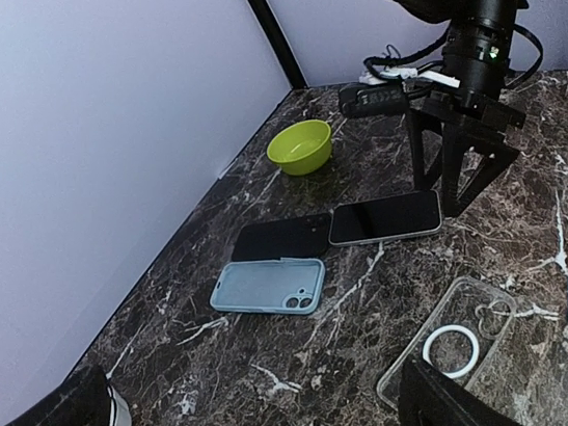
Would swinging the camera left bring the phone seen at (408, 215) closer to the middle of the image?
no
Counting everything to the gripper's left as seen by the camera, is the phone one of the things counted?
no
